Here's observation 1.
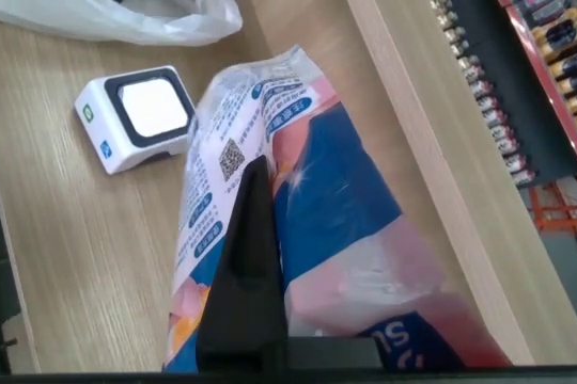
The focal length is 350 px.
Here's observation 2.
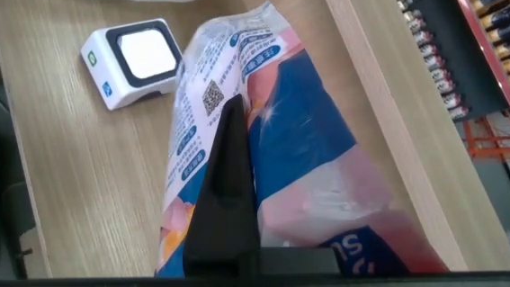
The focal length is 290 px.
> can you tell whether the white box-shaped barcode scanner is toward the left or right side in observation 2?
Left.
